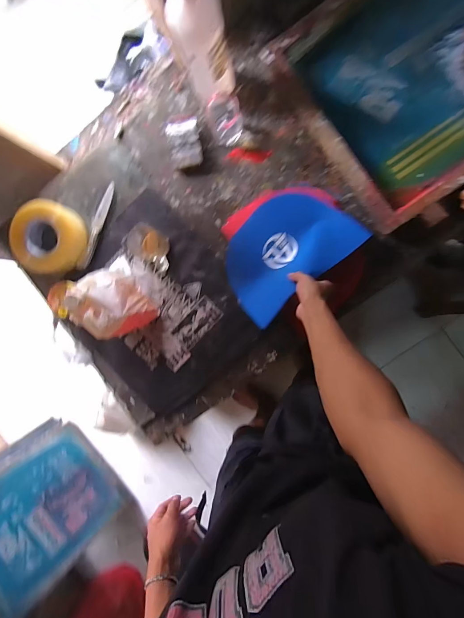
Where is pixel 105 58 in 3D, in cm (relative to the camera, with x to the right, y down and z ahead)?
(-63.8, -127.6, 170.9)

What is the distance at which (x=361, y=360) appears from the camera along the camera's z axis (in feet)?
1.364

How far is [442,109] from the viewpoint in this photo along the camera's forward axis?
2.188 feet

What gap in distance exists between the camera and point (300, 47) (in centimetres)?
67.5

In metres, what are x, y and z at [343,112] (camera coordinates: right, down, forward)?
(0.243, -0.426, 0.700)

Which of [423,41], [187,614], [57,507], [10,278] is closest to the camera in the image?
[187,614]

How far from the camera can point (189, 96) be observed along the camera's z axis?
2.418 feet

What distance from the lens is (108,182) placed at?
768mm

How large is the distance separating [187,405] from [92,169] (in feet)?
1.966

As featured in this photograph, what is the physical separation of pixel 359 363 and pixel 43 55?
6.890 feet

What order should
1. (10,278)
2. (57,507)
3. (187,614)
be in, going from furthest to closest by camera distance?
1. (10,278)
2. (57,507)
3. (187,614)

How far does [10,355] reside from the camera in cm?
160.1

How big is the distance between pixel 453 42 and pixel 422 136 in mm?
183

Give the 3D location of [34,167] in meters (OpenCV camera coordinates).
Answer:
(-0.489, -0.352, 0.843)

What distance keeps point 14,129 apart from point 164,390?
1867 millimetres

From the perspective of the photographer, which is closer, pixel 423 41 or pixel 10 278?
pixel 423 41

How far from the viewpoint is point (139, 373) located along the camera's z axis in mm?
791

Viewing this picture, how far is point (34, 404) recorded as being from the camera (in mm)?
1572

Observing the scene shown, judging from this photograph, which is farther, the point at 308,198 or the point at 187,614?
the point at 308,198

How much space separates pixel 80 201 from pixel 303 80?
0.562m

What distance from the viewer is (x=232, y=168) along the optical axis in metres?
0.736

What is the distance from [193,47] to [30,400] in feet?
5.252

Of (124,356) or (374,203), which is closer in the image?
(374,203)
